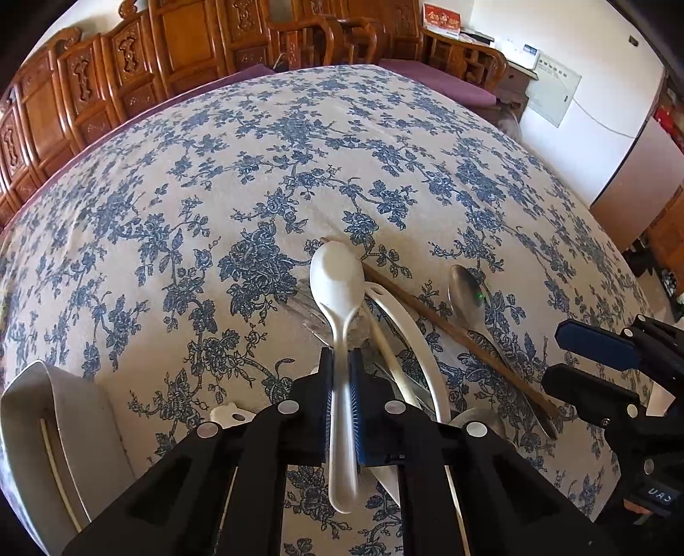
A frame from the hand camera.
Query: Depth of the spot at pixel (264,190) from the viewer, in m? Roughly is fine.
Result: 0.20 m
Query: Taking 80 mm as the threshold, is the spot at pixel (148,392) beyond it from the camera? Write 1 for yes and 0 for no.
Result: 1
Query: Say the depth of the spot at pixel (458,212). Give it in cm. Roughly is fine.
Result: 20 cm
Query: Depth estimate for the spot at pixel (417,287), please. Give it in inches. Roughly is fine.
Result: 7 in
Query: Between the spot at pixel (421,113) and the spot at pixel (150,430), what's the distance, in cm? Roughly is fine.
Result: 46 cm
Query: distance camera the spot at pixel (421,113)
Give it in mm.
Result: 308 mm
